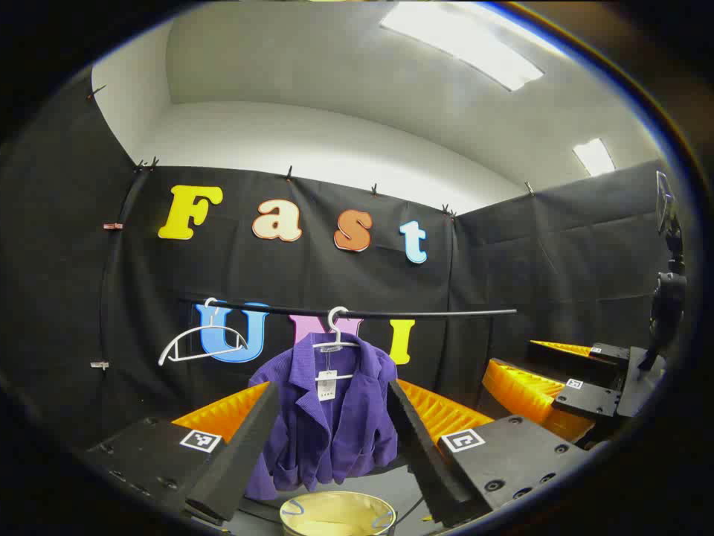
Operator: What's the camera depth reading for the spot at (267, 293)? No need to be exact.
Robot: 978 millimeters
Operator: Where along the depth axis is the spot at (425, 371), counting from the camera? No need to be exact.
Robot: 1172 millimeters
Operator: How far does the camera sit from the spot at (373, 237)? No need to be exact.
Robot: 1232 millimeters
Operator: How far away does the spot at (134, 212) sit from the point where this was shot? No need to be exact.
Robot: 791 millimeters
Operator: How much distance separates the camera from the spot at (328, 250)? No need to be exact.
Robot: 1133 millimeters
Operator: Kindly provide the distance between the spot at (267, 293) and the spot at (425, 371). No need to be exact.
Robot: 962 millimeters
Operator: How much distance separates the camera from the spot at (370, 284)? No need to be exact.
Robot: 1156 millimeters
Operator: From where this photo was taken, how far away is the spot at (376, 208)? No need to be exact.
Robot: 1292 millimeters
